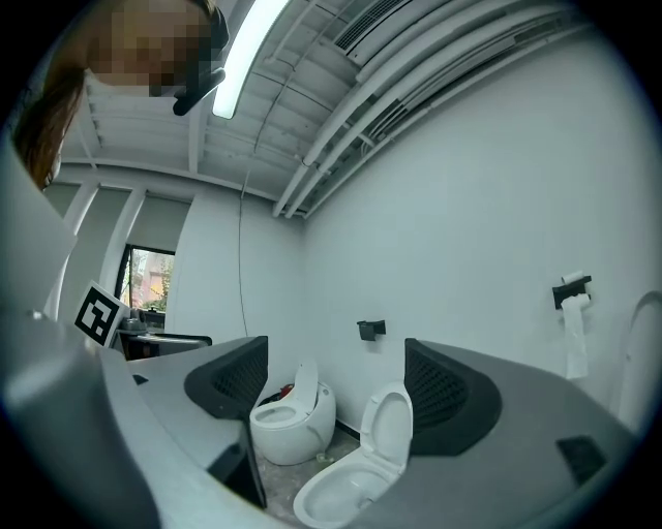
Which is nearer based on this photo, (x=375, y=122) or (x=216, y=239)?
(x=375, y=122)

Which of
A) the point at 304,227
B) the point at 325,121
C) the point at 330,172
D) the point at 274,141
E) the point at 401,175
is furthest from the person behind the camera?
the point at 304,227

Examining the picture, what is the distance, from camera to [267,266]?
1807 millimetres

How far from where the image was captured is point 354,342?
46.69 inches

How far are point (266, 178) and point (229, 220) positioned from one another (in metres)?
0.731

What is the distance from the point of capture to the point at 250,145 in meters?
1.369

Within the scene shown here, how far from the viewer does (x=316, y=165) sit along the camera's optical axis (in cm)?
143.6

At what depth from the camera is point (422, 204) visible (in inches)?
35.39

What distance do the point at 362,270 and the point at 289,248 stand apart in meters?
1.184

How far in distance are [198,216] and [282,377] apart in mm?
2093

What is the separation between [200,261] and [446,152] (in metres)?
2.350

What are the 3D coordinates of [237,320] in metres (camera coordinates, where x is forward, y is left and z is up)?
(1.424, 0.976, -0.603)

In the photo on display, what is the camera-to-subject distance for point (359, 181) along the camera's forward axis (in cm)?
144.6

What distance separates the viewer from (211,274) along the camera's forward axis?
1.411m

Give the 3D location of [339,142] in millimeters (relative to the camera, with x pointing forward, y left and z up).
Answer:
(1164, -73, 1058)

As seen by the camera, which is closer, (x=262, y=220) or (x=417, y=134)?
(x=417, y=134)

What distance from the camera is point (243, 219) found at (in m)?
1.806

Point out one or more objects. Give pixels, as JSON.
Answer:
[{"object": "seat", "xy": [391, 424]}, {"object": "bowl", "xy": [333, 497]}]
